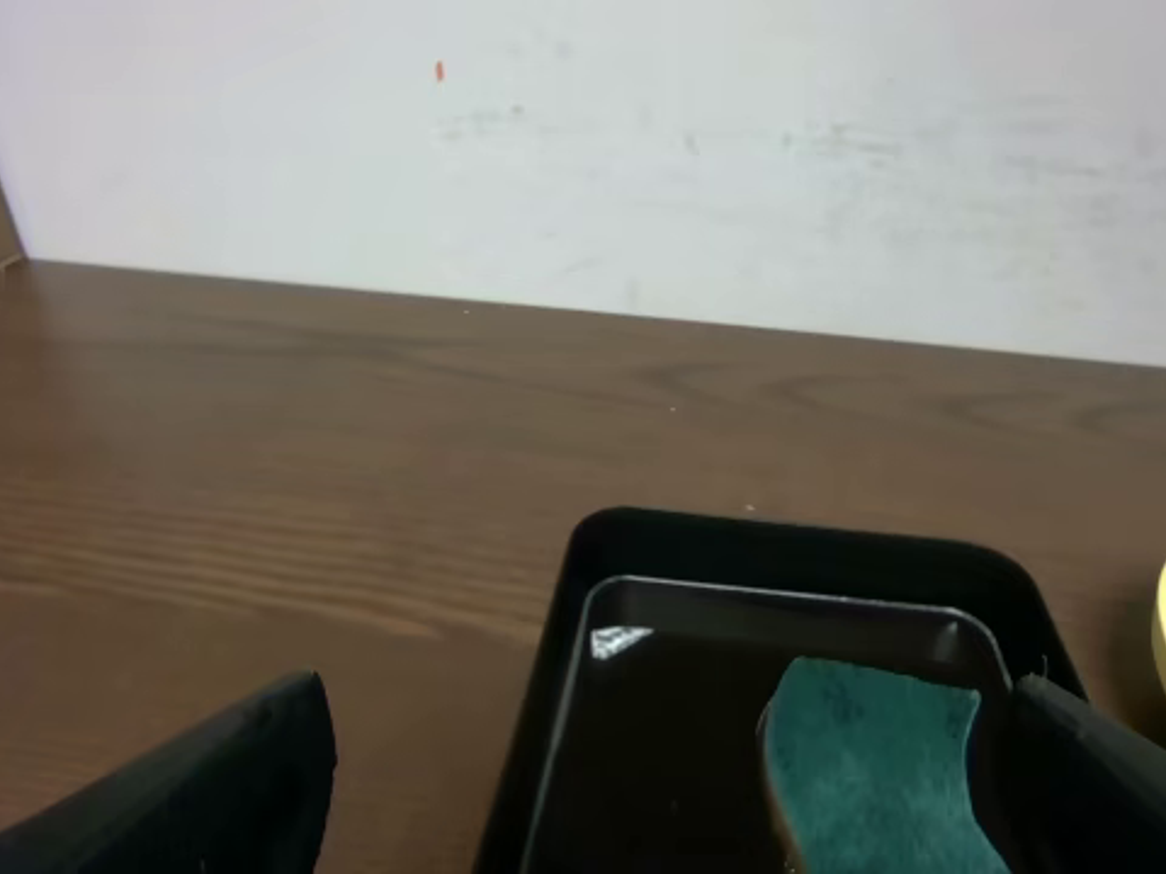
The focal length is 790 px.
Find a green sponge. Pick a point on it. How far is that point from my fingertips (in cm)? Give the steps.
Where the fingertips would meet: pixel (659, 718), depth ≈ 9.5 cm
Green sponge: pixel (863, 727), depth ≈ 26.3 cm
Ahead = object depth - fingertip depth = 26.3 - 9.5 = 16.8 cm
Right of the fingertips ≈ 6.6 cm
Down from the fingertips ≈ 6.3 cm
Distance = sqrt(ahead^2 + right^2 + down^2) = sqrt(16.8^2 + 6.6^2 + 6.3^2) = 19.1 cm
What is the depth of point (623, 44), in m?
0.54
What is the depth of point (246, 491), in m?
0.40
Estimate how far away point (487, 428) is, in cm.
46.4
